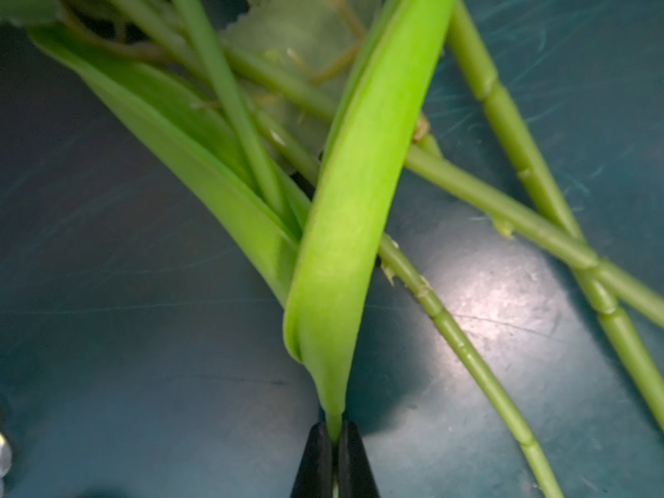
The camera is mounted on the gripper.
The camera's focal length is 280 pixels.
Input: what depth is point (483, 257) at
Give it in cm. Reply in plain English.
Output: The distance between the lens and point (483, 257) is 7.4 centimetres.
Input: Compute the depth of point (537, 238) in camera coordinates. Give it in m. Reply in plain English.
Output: Point (537, 238) is at a depth of 0.068 metres.
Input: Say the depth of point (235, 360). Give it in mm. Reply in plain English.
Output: In camera coordinates, point (235, 360) has a depth of 91 millimetres.
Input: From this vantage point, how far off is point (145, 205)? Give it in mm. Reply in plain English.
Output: Point (145, 205) has a depth from the camera of 83 millimetres.
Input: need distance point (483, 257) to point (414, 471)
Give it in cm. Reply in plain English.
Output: The vector from point (483, 257) to point (414, 471) has a length of 7.4 centimetres.
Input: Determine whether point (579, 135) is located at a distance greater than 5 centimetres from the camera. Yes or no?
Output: Yes.
